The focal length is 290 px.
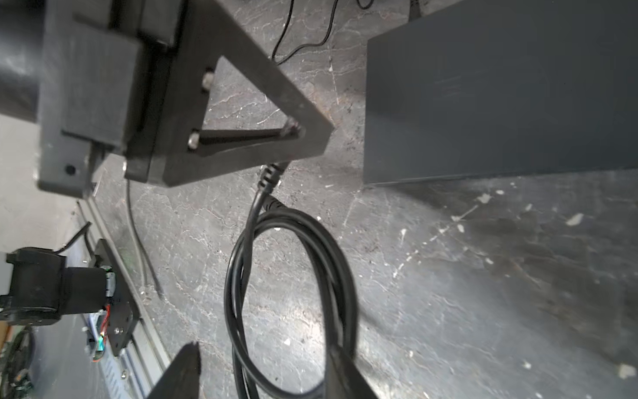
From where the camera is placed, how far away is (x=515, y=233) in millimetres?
180

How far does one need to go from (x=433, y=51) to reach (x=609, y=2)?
7.0cm

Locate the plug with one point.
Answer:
(272, 173)

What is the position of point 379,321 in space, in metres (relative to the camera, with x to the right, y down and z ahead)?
(0.037, 0.075, 0.207)

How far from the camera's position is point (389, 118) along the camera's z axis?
0.201m

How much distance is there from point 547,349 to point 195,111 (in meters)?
0.192

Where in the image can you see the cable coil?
[235, 272]

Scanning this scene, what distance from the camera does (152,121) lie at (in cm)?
9.3

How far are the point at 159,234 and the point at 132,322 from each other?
11.5 cm

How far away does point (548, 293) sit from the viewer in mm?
170

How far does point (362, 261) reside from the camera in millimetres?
219

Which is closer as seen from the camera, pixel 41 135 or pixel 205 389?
pixel 41 135

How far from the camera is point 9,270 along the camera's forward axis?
28.6 centimetres

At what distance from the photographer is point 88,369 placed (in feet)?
1.338

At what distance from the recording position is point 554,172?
0.525 ft

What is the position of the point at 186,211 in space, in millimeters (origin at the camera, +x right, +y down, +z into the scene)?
(-169, 14, 347)

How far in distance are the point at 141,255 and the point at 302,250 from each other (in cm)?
28.3

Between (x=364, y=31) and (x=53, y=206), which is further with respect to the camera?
(x=53, y=206)

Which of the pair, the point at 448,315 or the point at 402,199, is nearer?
the point at 448,315
